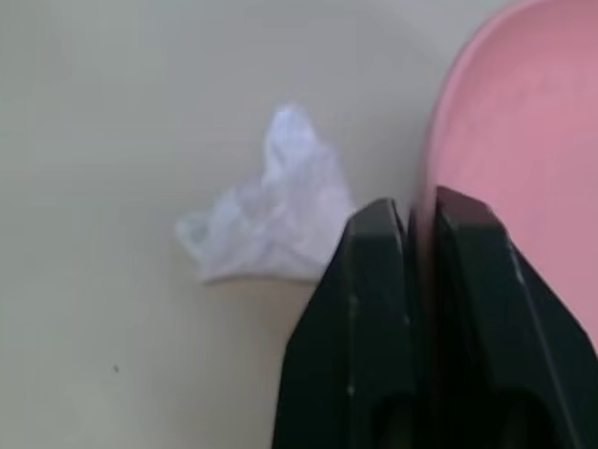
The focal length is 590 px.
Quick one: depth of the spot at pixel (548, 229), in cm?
13.1
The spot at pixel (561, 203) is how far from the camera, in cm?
13.8
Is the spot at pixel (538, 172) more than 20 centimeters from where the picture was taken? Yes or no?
No.
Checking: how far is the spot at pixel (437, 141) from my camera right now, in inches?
3.7
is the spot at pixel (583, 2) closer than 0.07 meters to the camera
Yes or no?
No.
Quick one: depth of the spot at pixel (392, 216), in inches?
3.1
